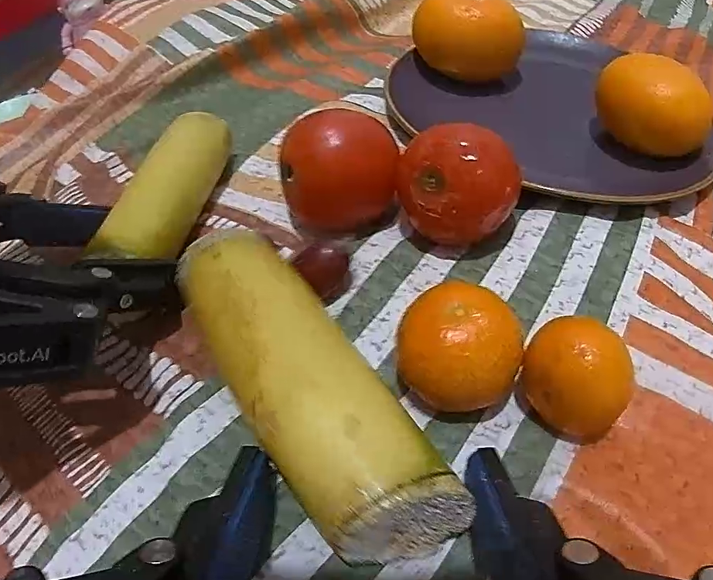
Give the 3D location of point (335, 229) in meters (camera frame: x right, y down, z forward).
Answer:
(-0.008, -0.024, 0.185)

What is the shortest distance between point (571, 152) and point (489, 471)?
0.179 m

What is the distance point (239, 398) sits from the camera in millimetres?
117

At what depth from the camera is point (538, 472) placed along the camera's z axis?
0.116 metres

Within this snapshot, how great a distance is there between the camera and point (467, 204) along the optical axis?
0.514ft

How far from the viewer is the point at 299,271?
161mm

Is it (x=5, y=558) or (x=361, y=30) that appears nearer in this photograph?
(x=5, y=558)

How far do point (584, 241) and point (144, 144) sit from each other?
0.233 meters

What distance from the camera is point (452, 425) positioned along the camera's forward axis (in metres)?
0.130

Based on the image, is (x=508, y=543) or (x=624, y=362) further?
(x=624, y=362)

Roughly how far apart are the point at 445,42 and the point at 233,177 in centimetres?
13.7

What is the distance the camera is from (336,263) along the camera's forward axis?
6.39 inches

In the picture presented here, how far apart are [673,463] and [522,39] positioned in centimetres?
23.4

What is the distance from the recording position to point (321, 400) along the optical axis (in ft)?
0.341

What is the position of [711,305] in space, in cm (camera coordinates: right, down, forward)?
(13.9, 0.2, 15.1)

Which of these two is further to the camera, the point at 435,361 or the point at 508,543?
the point at 435,361

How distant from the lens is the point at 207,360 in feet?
0.491
